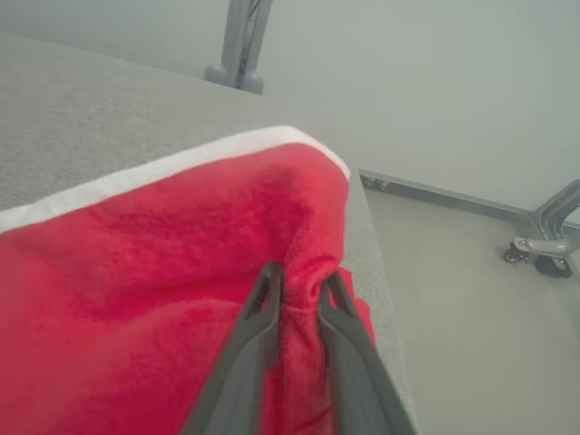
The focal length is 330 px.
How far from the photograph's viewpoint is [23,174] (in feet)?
0.781

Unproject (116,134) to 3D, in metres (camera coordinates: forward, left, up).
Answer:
(0.294, 0.154, 0.073)

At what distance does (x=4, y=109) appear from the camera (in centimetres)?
27.5

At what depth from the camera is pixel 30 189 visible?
0.231 metres

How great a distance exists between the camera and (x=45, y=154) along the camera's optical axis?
25.7 cm

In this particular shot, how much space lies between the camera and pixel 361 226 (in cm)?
32.8

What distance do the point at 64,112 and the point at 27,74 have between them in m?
0.054

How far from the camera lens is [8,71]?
0.299m

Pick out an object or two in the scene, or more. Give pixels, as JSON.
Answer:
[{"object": "pale floor", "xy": [465, 307]}]

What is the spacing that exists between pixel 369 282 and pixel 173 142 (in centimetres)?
21.5

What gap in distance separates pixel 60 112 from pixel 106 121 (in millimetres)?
38

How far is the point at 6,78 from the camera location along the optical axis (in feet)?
0.980

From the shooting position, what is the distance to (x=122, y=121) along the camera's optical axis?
12.08 inches

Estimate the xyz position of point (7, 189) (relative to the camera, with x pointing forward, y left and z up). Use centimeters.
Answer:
(22.6, 19.8, 2.0)
